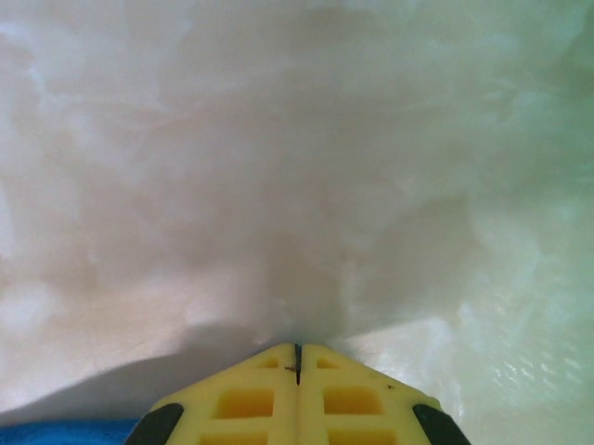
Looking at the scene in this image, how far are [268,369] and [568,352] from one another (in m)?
0.090

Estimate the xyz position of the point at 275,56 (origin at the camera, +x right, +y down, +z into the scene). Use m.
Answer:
(-0.005, -0.039, 0.083)

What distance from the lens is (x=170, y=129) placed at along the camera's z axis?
0.282 feet

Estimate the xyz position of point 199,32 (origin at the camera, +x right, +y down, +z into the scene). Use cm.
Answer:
(-2.2, -4.4, 8.2)

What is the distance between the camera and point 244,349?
0.100 m

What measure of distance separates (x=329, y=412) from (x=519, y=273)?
0.212ft

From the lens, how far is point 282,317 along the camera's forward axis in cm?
9.8

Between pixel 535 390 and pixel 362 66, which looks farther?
pixel 535 390

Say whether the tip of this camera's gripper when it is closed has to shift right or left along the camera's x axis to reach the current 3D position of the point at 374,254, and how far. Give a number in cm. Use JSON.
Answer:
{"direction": "right", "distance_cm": 2.0}

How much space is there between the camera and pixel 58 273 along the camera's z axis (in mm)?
93

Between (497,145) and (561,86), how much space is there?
0.020m

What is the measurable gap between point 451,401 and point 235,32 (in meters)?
0.116

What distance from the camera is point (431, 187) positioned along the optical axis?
0.302 feet

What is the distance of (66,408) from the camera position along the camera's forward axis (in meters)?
0.102

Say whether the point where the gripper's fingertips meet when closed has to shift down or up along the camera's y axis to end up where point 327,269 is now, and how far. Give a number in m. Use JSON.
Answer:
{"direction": "up", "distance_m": 0.024}

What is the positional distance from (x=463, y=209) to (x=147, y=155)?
0.080m

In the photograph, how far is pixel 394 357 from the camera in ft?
0.337

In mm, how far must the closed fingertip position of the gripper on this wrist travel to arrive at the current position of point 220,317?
24

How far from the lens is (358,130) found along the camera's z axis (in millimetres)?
88

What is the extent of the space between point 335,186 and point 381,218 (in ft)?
0.048

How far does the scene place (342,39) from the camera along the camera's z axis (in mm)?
83

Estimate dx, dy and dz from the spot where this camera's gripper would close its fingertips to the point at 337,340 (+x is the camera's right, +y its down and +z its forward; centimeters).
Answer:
(1.0, -0.4, 0.7)

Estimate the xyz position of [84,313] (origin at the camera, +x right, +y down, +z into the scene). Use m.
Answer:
(-0.056, 0.023, 0.096)

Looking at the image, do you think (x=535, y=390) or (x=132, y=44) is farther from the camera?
(x=535, y=390)
